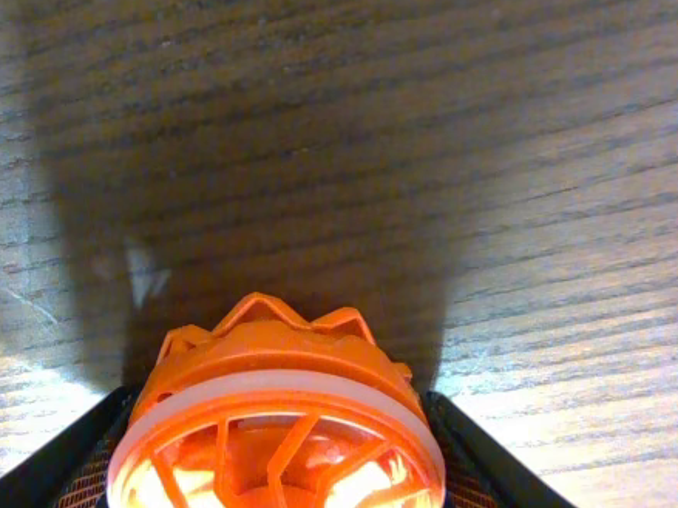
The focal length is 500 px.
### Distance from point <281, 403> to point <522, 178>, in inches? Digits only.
1.9

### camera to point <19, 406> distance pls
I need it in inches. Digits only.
3.6

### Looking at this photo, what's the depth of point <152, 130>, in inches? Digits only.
2.7

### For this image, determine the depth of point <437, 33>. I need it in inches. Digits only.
2.7

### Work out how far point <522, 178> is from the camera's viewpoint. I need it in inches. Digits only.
3.1

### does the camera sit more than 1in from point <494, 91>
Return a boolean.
True

